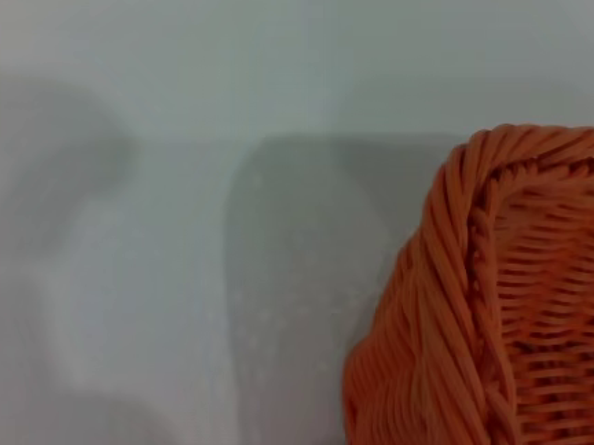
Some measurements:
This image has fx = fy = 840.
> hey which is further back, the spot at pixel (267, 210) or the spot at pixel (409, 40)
spot at pixel (409, 40)
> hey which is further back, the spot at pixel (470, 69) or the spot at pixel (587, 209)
spot at pixel (470, 69)
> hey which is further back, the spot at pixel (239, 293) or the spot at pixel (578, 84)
spot at pixel (578, 84)
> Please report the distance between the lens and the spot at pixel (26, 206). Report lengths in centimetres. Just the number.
22.3
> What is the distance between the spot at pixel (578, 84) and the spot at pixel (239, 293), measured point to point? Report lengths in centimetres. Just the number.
17.4
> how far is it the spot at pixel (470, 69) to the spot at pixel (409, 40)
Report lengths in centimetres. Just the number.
2.7
